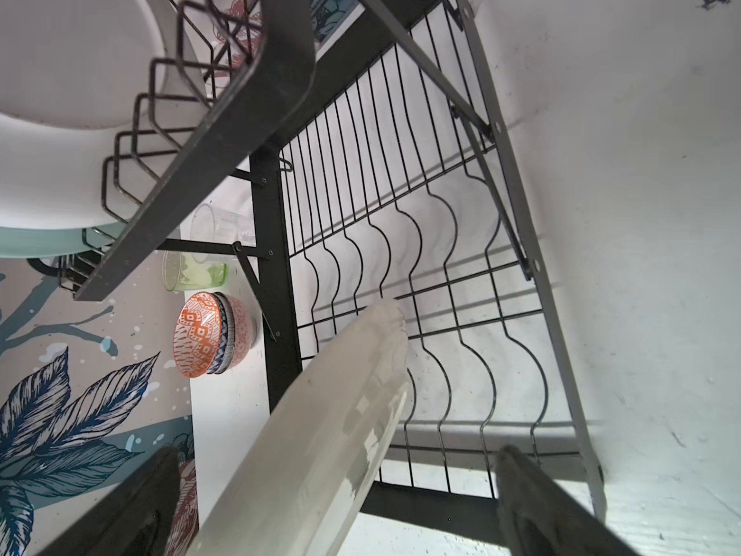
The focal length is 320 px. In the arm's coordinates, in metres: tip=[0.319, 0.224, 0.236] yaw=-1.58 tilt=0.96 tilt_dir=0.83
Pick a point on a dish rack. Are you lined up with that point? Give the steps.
Dish rack: pixel (392, 208)
Where the gripper would land if it went straight down: (542, 373)
Offset right in the image ≈ -0.118 m
Offset up in the image ≈ 0.145 m
Image right, in the arm's axes = (cos(yaw), sin(yaw)) = (cos(-1.58), sin(-1.58)) = (-0.009, -1.000)
Image up, in the arm's axes = (-sin(yaw), cos(yaw)) = (1.000, -0.009)
Move = offset right × image right + offset up × image up = -0.118 × (-0.009, -1.000) + 0.145 × (1.000, -0.009) = (0.146, 0.117) m
New position = tip + move = (0.319, 0.224) + (0.146, 0.117) = (0.465, 0.341) m
Distance to move = √(0.146² + 0.117²) = 0.187 m
Lined up (within 0.02 m)? 0.187 ≥ 0.02, so no
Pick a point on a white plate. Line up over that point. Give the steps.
White plate: pixel (15, 83)
Where the gripper would land if it went straight down: (542, 373)
Offset right in the image ≈ -0.141 m
Offset up in the image ≈ 0.147 m
Image right, in the arm's axes = (cos(yaw), sin(yaw)) = (cos(-1.58), sin(-1.58)) = (-0.009, -1.000)
Image up, in the arm's axes = (-sin(yaw), cos(yaw)) = (1.000, -0.009)
Move = offset right × image right + offset up × image up = -0.141 × (-0.009, -1.000) + 0.147 × (1.000, -0.009) = (0.148, 0.140) m
New position = tip + move = (0.319, 0.224) + (0.148, 0.140) = (0.467, 0.364) m
Distance to move = √(0.148² + 0.140²) = 0.204 m
Lined up before the move (within 0.02 m)? 0.204 ≥ 0.02, so no
